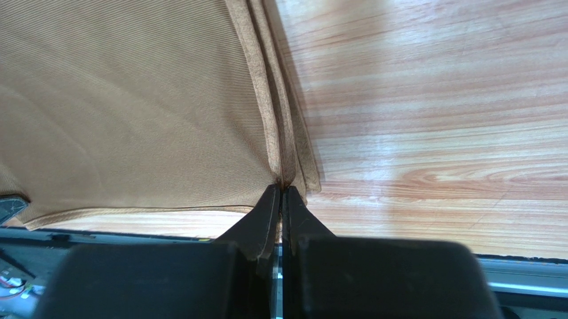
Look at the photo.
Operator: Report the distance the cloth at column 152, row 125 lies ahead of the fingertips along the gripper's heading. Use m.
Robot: 0.035 meters
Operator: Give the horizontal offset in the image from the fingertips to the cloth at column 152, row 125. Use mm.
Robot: Left 72 millimeters
